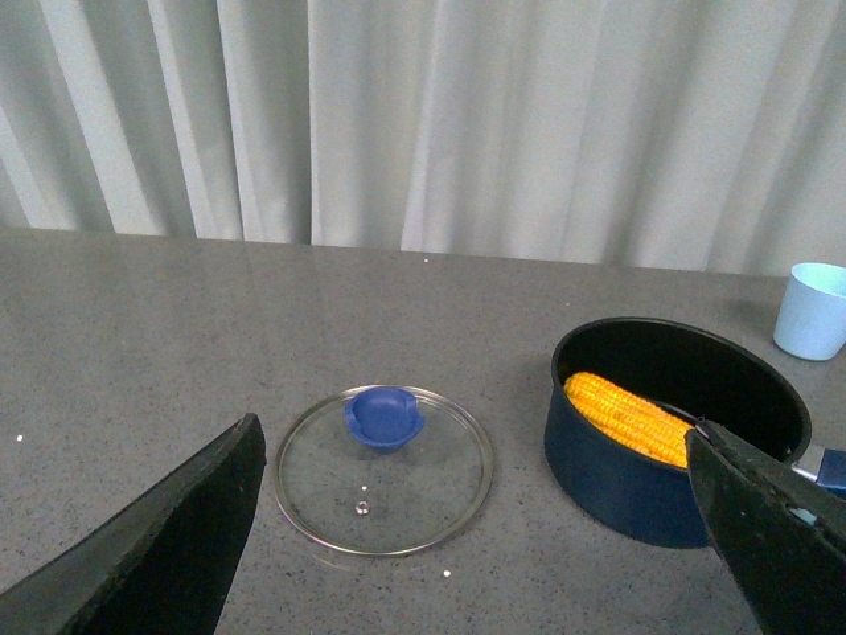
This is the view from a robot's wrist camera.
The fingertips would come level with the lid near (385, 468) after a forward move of 0.22 metres.
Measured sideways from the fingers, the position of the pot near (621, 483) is 0.12 metres to the right.
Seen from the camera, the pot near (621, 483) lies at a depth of 0.33 metres.
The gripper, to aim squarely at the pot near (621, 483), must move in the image down.
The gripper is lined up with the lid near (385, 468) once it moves 0.04 metres to the left and 0.23 metres down.
